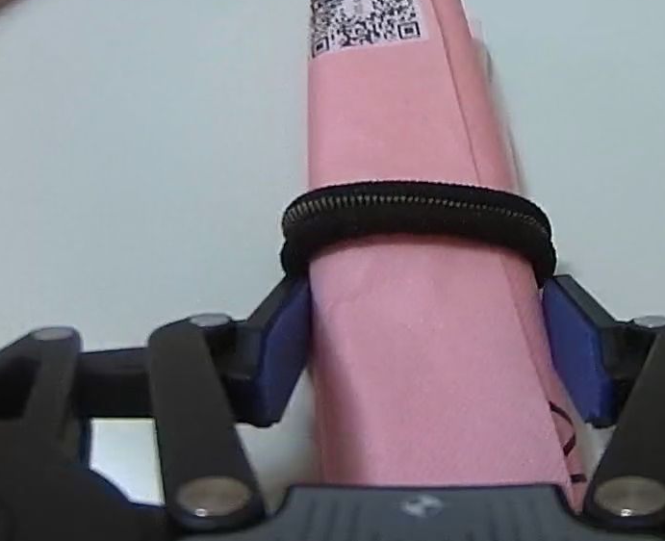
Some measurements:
- Estimate the distance from the camera to pixel <581, 147>. Use inches.
- 8.5 in.
- At what distance from the camera does pixel <134, 97> appear, in inches?
- 9.4 in.
- Estimate the distance from the camera to pixel <92, 169>. Use inches.
- 8.7 in.
- what is distance between pixel <473, 419> and pixel <92, 169>
Use inches.
- 6.2 in.
- What's the camera depth reading for pixel <431, 43>, in inches?
- 6.8 in.
- Please identify which of pixel <646, 83> and pixel <481, 262> is nearest the camera.
- Pixel <481, 262>.
- Has pixel <473, 419> got more than 2.3 in of space between it and the camera?
- Yes.
